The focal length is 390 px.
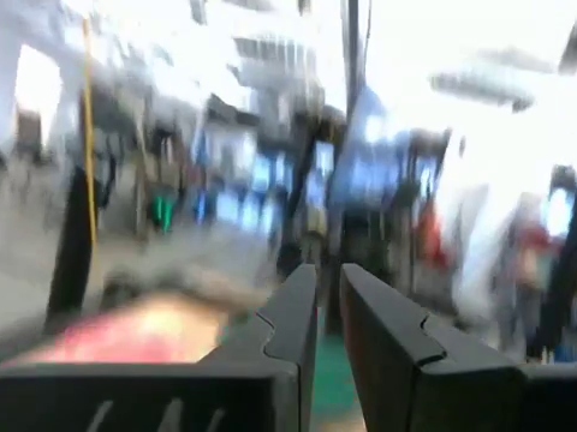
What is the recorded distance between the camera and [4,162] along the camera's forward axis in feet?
14.131

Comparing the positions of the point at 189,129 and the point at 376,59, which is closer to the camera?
the point at 376,59

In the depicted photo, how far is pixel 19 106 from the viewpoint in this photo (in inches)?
167.12

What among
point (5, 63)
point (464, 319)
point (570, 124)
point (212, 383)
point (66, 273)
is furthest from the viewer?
point (5, 63)

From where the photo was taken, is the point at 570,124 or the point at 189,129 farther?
the point at 189,129

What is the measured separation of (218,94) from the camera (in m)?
4.283

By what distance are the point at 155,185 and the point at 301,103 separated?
72.06 inches

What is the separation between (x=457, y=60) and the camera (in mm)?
3425

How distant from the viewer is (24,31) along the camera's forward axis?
418.2 cm

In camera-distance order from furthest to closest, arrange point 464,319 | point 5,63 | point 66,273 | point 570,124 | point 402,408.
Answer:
point 5,63 > point 570,124 > point 66,273 > point 464,319 > point 402,408

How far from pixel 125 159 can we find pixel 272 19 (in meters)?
2.167

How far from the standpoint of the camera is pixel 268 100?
4262 millimetres

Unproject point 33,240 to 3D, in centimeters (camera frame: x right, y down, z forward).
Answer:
(-243.0, 23.5, 367.5)

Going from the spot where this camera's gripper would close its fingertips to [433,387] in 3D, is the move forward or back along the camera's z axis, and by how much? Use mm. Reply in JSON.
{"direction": "back", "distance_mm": 59}

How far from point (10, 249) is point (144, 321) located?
3395 mm

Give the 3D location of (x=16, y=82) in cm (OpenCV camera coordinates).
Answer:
(-297.9, -146.7, 423.6)

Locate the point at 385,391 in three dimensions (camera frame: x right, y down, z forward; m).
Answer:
(0.017, 0.032, 0.069)

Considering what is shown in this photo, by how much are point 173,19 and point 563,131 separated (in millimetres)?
3910

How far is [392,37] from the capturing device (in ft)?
11.712

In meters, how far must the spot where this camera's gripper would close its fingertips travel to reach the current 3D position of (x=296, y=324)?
0.039

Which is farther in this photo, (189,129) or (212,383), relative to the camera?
(189,129)

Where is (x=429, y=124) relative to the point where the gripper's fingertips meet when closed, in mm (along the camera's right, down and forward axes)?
(1274, -856, 3425)

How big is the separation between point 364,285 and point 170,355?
1.841 ft

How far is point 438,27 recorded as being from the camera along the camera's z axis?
11.348 feet

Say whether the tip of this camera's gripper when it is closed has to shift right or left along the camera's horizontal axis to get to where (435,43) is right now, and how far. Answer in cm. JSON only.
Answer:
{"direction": "right", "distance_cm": 131.1}

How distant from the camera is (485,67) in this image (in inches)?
132.88

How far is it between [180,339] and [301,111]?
3852 millimetres
